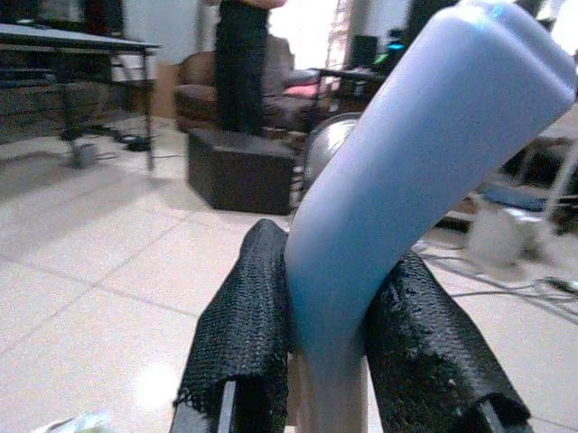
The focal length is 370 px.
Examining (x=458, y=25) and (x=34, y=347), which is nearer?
(x=458, y=25)

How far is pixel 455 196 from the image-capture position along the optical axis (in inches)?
2.63

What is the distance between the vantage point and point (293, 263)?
3.07 inches

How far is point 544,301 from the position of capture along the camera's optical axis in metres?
1.26

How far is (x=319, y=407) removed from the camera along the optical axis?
0.09m

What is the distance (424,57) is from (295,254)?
0.04 meters

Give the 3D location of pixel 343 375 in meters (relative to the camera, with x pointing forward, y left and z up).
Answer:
(0.081, -0.012, -0.036)

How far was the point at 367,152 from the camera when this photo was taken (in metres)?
0.07

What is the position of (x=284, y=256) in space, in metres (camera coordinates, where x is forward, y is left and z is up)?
(0.083, 0.001, -0.009)

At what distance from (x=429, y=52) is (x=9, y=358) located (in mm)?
1039

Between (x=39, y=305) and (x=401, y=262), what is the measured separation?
1.12m

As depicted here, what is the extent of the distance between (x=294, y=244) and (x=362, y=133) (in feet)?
0.09

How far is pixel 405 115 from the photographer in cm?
6.4

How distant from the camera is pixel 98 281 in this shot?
41.57 inches

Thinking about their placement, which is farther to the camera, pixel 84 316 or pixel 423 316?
pixel 84 316

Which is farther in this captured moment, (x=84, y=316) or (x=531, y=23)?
(x=84, y=316)

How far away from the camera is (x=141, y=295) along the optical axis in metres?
1.03

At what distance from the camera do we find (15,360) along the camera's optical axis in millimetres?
804

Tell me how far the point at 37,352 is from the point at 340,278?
100.1cm

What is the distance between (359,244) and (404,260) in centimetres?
1.4

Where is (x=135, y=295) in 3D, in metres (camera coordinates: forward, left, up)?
(1.026, 0.435, -0.225)
